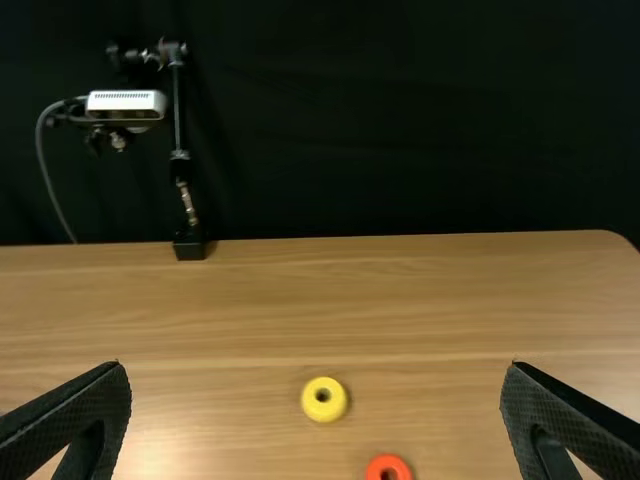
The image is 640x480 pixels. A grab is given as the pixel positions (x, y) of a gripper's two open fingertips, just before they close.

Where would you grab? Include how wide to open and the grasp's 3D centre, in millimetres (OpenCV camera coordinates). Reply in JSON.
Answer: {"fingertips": [[293, 405], [355, 402]], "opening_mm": 68, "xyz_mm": [12, 176, 421]}

